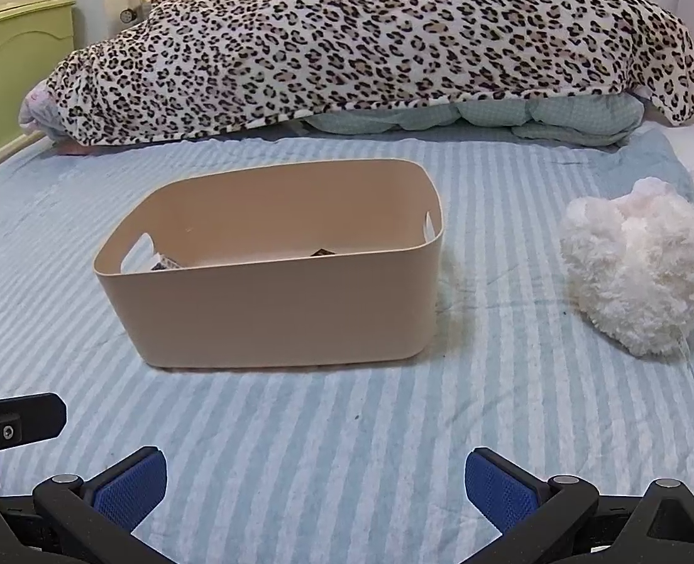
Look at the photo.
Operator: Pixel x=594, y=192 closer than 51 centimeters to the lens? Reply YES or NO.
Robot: NO.
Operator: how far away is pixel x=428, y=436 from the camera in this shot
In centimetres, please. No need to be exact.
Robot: 33
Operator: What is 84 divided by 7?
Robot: It is 12.
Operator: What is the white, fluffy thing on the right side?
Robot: It looks like a fluffy white plush toy.
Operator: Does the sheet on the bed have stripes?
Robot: Yes, it does.
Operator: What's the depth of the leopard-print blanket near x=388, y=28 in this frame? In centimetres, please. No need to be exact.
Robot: 76
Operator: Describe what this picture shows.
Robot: An open tan bin with handle holes sits on a striped blue bed sheet, with a fluffy white object to the right, an animal-print cover behind, and dark gripper fingers with blue pads in front.
